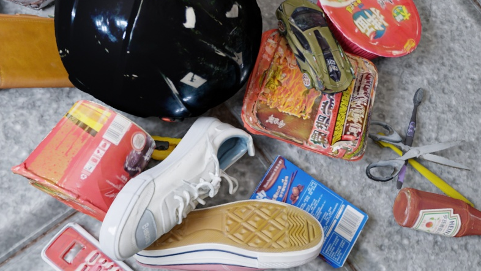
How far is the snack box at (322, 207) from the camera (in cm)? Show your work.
Edges: (261, 179), (354, 244)
Real span ~ 15.8 cm
Apparent span = sqrt((354 - 261)**2 + (244 - 179)**2) = 113 px
Focal length ~ 560 px
Distance = focal length * real span / apparent span = 560 * 15.8 / 113 = 78.3 cm
